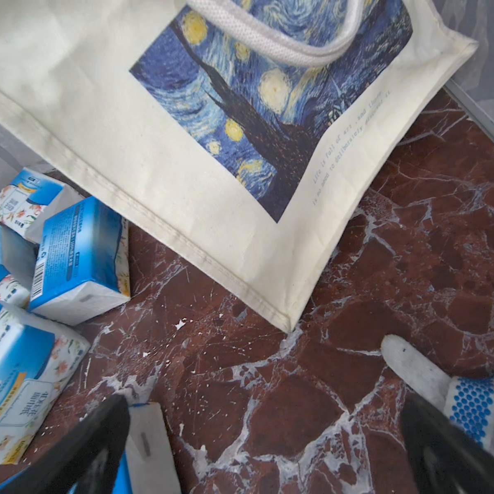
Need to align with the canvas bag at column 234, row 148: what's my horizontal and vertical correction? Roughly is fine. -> left 23 mm, up 58 mm
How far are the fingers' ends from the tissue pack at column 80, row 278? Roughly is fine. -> 298 mm
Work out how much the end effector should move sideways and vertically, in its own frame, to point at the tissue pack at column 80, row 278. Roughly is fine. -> left 206 mm, down 79 mm
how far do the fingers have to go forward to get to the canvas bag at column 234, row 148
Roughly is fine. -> 152 mm
